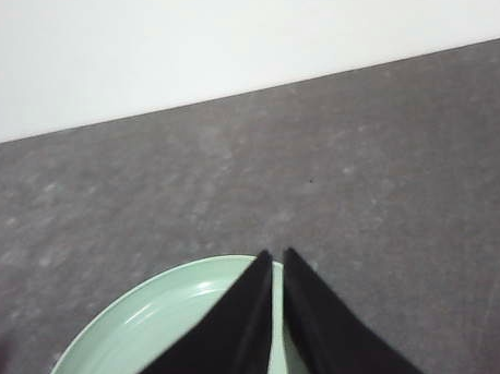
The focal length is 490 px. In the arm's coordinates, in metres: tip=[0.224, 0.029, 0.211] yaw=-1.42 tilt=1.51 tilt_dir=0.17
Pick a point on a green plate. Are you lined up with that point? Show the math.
Green plate: pixel (153, 340)
Going straight down, the gripper lands: below the picture
Offset right in the picture: about -0.154 m
Offset up in the picture: about 0.179 m
Picture right, in the arm's axes = (cos(yaw), sin(yaw)) = (cos(-1.42), sin(-1.42)) = (0.150, -0.989)
Picture up, in the arm's axes = (-sin(yaw), cos(yaw)) = (0.989, 0.150)
Move = offset right * picture right + offset up * picture up = -0.154 * (0.150, -0.989) + 0.179 * (0.989, 0.150) = (0.154, 0.179) m
Goal = tip + move = (0.224, 0.029) + (0.154, 0.179) = (0.378, 0.208) m
Length of the move = sqrt(0.154^2 + 0.179^2) = 0.236 m
Lined up (within 0.02 m)? 0.236 >= 0.02, so no
